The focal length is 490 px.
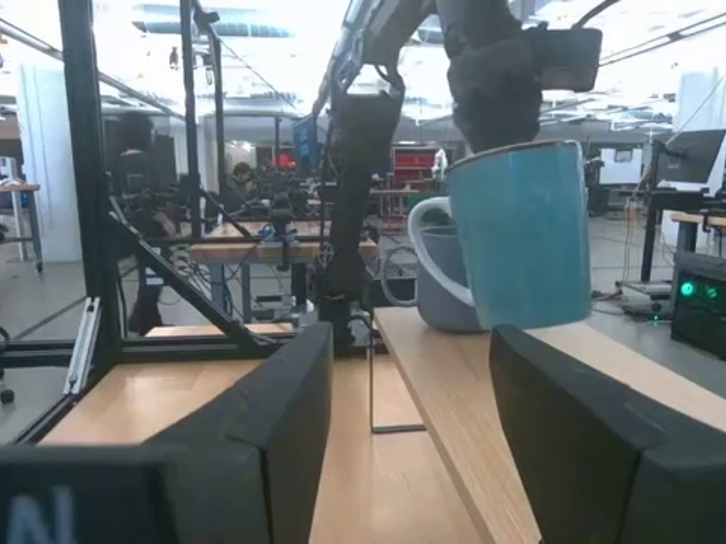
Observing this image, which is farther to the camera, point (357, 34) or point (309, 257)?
point (309, 257)

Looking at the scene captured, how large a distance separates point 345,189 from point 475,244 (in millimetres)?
388

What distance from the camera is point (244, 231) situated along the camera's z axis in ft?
7.770

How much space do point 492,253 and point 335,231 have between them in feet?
1.399

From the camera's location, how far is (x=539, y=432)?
8.2cm

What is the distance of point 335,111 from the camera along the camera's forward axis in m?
0.628

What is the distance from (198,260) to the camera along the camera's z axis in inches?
83.81

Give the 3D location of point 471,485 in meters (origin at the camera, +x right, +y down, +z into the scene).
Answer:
(0.053, 0.104, 0.239)

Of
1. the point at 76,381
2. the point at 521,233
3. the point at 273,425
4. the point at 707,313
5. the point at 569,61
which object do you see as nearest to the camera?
the point at 273,425

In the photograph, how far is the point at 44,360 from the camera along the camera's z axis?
2.444ft

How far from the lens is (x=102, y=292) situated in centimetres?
75.0

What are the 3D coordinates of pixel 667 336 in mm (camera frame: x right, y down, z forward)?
(2325, 489, 3750)

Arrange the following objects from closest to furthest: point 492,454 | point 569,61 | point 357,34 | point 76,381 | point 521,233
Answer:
point 492,454 < point 521,233 < point 569,61 < point 357,34 < point 76,381

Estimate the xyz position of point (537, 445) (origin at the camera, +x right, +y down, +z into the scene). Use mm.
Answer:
(30, 29, 83)

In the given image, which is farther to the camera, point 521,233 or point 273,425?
point 521,233

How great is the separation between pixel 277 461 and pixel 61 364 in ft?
2.721

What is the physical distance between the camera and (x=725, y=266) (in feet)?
11.234

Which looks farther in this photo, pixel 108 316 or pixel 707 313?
pixel 707 313

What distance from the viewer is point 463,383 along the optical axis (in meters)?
0.347

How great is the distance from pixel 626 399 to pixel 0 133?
6.407 meters

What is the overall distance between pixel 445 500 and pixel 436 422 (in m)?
0.192

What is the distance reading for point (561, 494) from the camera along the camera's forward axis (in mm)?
75

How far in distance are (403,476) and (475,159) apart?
32.4cm
